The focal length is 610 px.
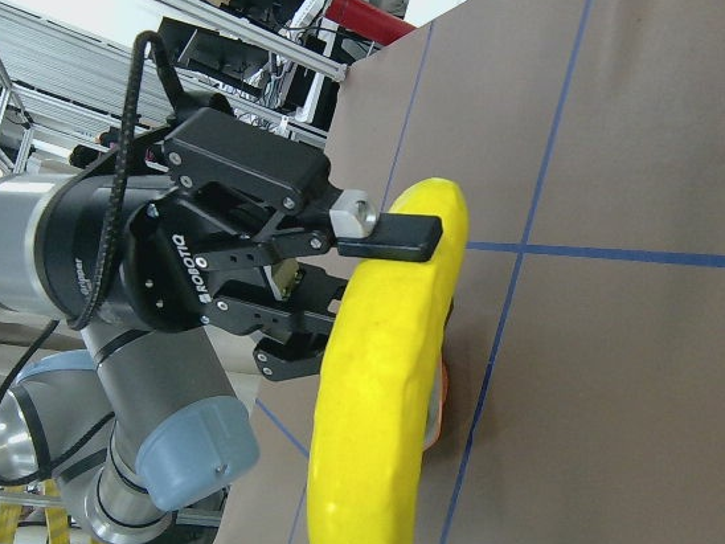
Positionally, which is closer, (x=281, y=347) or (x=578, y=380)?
(x=281, y=347)

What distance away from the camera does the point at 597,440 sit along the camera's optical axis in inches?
20.71

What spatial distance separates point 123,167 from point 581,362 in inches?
17.42

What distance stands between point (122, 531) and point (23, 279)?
0.271 metres

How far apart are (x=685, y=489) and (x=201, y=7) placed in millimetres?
1064

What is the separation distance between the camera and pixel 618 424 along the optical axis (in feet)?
1.677

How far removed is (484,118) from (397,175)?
0.700 feet

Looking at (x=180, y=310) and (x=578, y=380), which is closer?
(x=180, y=310)

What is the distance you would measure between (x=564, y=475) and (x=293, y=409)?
25.91 inches

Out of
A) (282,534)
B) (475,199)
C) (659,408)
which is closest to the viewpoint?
(659,408)

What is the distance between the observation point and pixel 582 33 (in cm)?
67.4

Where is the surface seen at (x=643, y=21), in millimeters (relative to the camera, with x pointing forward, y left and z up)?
(598, -276, 245)

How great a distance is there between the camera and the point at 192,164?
26.8 cm

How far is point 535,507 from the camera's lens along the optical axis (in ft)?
1.862

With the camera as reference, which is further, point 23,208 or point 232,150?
point 23,208

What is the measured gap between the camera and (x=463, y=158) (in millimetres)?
824

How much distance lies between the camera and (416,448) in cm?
25.8

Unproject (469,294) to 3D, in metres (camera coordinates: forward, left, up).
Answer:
(0.740, -0.129, -0.027)

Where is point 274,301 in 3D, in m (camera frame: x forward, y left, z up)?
(0.310, 0.045, -0.015)

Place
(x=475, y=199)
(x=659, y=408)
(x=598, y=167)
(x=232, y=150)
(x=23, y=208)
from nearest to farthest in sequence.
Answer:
(x=232, y=150) → (x=23, y=208) → (x=659, y=408) → (x=598, y=167) → (x=475, y=199)

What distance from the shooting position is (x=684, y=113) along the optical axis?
0.530 m

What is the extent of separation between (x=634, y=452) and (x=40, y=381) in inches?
19.51

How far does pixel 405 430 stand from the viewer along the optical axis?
9.95 inches
